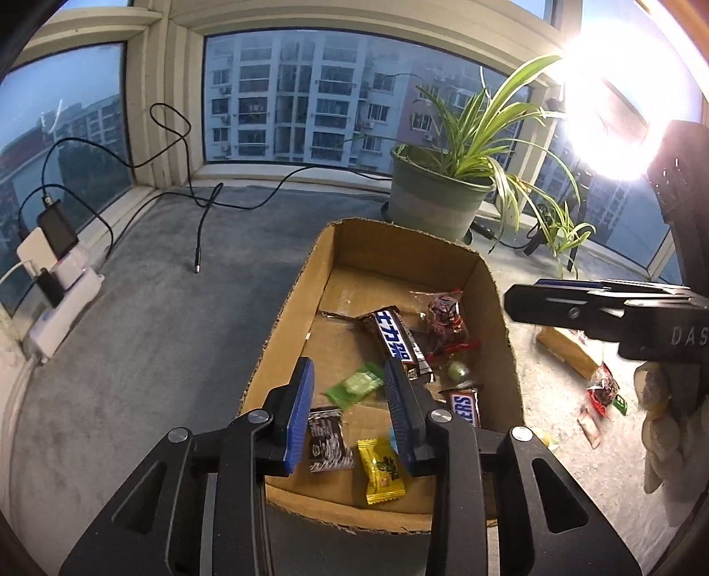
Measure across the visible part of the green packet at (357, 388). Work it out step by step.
Physical size: about 2.1 cm
Edge pixels: (349, 376), (364, 399)
Size in pixels = sqrt((364 - 349)^2 + (399 - 376)^2) = 27 px
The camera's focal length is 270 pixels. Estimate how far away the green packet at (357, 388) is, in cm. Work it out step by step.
Depth = focal length * physical size / size in pixels = 270 * 2.1 / 27 = 21.0 cm
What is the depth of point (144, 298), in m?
0.239
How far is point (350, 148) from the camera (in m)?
0.474
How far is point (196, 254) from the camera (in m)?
0.284
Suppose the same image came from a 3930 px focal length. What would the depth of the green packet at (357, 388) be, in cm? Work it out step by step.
Depth = focal length * physical size / size in pixels = 3930 * 2.1 / 27 = 305.7 cm
